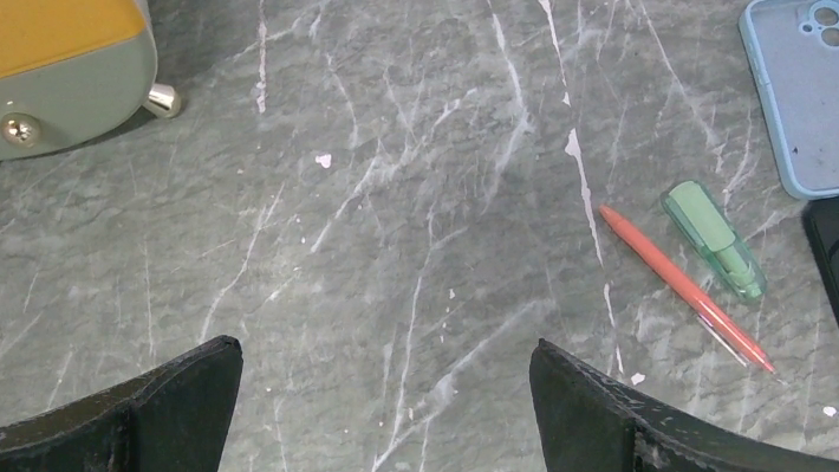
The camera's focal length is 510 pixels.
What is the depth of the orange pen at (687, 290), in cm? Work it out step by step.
Actual size ≈ 14.3 cm
Edge pixels: (601, 206), (769, 370)
Size in pixels = √((769 − 601)² + (370 − 206)²) = 235 px
Distance = focal length × actual size ÷ size in pixels = 510 × 14.3 ÷ 235 = 31.0 cm
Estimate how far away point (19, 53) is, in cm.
28.5
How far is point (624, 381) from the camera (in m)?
0.32
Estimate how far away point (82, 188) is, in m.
0.39
